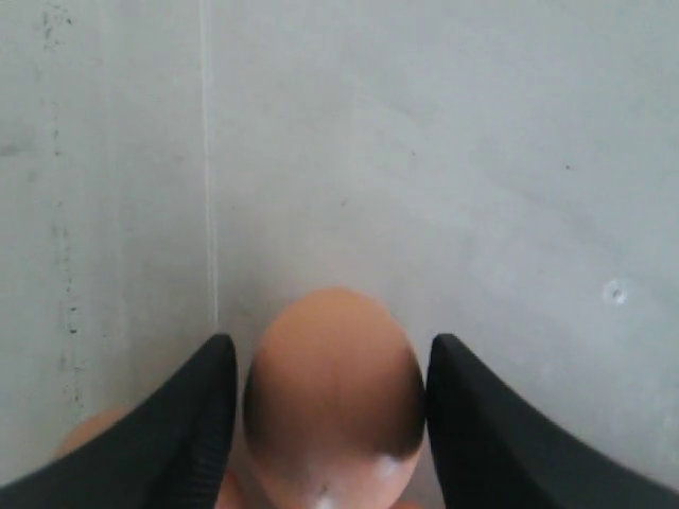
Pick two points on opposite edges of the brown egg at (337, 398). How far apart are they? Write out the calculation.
True size ≈ 3.9 cm
Edge pixels: (244, 398), (422, 398)
Size in the image = 422 - 244 = 178 px
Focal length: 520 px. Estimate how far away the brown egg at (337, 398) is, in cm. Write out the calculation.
Depth = focal length × true size / size in the image = 520 × 3.9 / 178 = 11.4 cm
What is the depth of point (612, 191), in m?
0.151
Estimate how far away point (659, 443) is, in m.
0.168
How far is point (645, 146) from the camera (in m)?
0.150
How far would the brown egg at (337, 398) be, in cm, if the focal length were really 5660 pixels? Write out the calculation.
Depth = focal length × true size / size in the image = 5660 × 3.9 / 178 = 124.0 cm
